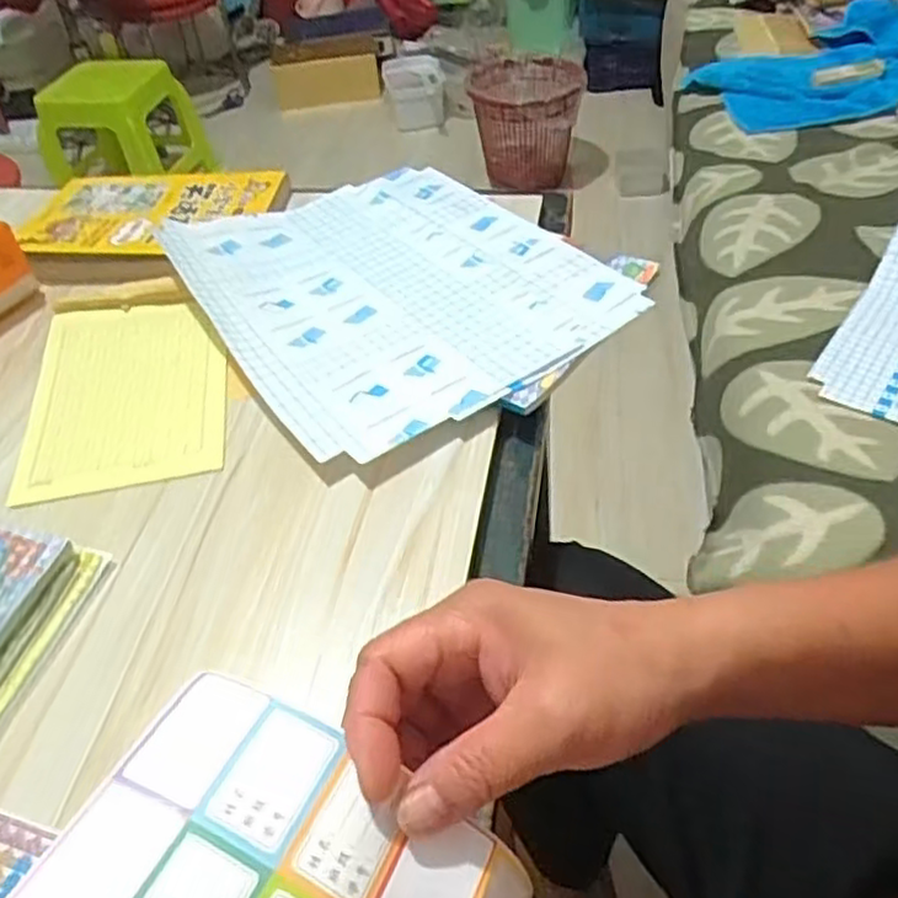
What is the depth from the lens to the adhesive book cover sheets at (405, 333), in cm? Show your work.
Opposite edges: (300, 444), (616, 270)
Physical size across the line of sight ≈ 26.5 cm
Apparent size = √((616 − 300)² + (444 − 270)²) = 361 px
Focal length ≈ 780 px
Distance = focal length × physical size ÷ apparent size = 780 × 26.5 ÷ 361 = 57.3 cm
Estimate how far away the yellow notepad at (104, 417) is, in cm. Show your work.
Opposite edges: (30, 405), (225, 405)
Physical size across the line of sight ≈ 13.3 cm
Apparent size = 225 − 30 = 195 px
Distance = focal length × physical size ÷ apparent size = 780 × 13.3 ÷ 195 = 53.2 cm
